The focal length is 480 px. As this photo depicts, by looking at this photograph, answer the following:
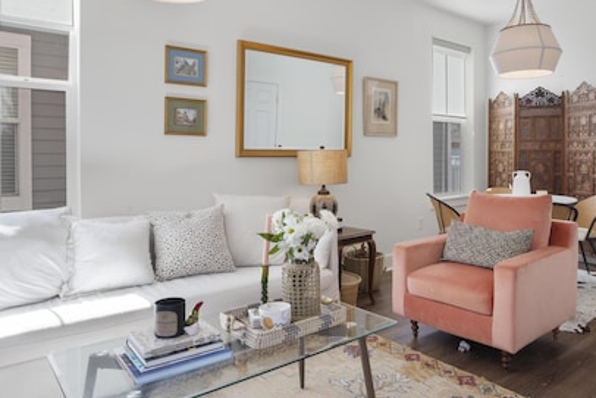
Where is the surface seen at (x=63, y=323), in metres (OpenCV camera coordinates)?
(-1.06, 0.56, 2.37)

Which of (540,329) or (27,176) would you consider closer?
(540,329)

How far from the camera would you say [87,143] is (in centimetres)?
321

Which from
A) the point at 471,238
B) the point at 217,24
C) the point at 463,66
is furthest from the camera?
the point at 463,66

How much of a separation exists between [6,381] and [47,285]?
1.72 feet

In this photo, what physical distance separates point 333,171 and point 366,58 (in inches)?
58.3

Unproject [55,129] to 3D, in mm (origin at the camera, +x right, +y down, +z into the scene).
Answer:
(-1564, -460, 3288)

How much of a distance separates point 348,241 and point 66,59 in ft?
7.74

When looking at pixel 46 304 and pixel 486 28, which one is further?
pixel 486 28

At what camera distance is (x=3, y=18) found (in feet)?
10.0

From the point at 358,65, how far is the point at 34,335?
11.2ft

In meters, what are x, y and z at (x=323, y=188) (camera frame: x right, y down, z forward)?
(0.22, -0.09, 3.95)

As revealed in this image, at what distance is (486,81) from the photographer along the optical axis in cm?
589

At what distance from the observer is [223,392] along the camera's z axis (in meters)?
2.54

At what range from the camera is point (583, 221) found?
4.54 m

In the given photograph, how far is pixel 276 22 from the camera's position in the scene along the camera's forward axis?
13.0 ft

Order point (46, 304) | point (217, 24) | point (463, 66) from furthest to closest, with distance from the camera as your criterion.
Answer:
point (463, 66)
point (217, 24)
point (46, 304)

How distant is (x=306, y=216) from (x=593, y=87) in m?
4.44

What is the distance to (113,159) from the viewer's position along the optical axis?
3314mm

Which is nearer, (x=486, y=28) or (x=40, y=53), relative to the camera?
(x=40, y=53)

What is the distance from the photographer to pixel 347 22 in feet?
14.6

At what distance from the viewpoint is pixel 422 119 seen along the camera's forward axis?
5.16 meters

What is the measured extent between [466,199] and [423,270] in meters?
2.96
